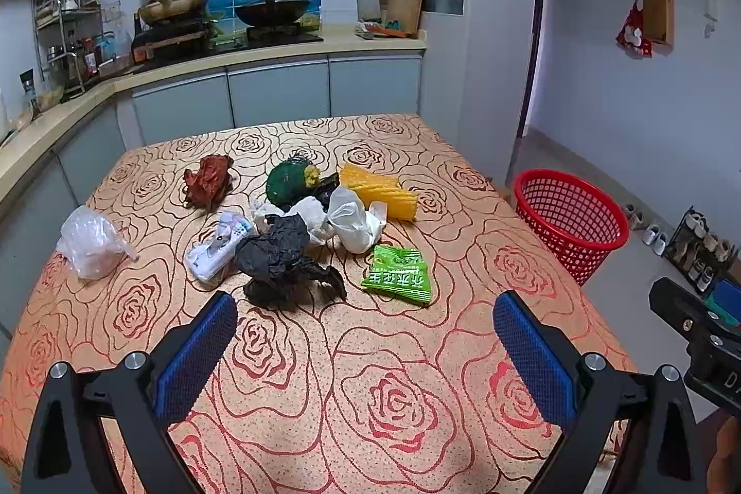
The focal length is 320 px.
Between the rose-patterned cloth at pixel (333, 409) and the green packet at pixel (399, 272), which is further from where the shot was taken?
green packet
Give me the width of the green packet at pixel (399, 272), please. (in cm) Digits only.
5.2
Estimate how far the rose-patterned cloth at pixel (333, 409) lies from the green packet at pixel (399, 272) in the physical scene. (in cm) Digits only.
12.8
